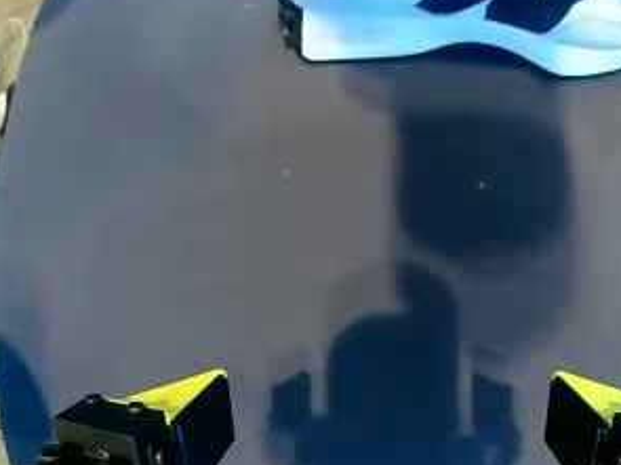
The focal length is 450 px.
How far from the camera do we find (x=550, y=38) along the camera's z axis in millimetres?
207

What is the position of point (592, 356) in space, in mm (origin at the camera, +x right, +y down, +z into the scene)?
(150, 70, 199)

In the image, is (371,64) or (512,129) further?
(371,64)

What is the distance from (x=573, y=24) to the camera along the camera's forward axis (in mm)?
191

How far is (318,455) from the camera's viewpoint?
219 millimetres

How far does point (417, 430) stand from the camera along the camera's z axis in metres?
0.212

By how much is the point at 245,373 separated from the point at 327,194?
10.9 cm

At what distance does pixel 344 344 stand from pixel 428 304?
0.049 metres

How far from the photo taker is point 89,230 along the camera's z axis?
0.271 m

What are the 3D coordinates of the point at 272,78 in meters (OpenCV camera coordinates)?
(-0.026, -0.095, 0.264)

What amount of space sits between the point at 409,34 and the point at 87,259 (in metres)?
0.244

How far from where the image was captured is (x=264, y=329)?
0.237 m

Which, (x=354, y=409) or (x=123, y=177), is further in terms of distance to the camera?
(x=123, y=177)

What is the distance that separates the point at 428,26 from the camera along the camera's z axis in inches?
8.73

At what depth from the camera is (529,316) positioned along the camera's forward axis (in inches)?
8.30

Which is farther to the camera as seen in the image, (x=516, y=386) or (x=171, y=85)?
(x=171, y=85)

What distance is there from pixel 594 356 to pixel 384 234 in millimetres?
137

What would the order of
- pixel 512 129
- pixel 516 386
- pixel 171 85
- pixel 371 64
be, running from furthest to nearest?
pixel 171 85
pixel 371 64
pixel 512 129
pixel 516 386

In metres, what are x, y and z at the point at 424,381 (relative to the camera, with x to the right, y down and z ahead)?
(0.057, 0.078, 0.216)

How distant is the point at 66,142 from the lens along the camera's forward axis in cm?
28.9

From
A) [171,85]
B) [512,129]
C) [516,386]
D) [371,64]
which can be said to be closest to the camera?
[516,386]

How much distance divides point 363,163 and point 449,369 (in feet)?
0.398

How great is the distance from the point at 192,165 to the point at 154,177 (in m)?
0.028
